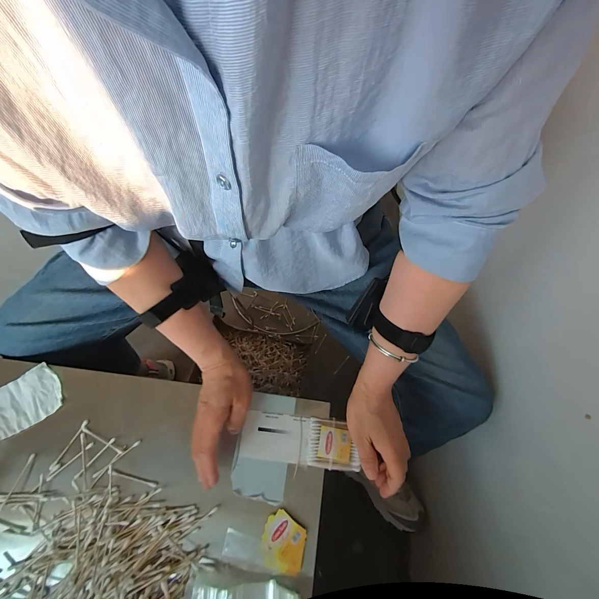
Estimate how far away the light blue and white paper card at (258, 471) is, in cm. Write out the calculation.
Edge pixels: (270, 394), (255, 500)
True span ≈ 15.1 cm
Apparent span = √((270 − 255)² + (500 − 394)²) = 107 px
Focal length ≈ 300 px
Depth = focal length × true span / apparent span = 300 × 15.1 / 107 = 42.3 cm
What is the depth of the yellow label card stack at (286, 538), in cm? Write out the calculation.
Edge pixels: (283, 509), (283, 575)
True span ≈ 8.5 cm
Apparent span = 575 − 509 = 66 px
Depth = focal length × true span / apparent span = 300 × 8.5 / 66 = 38.6 cm
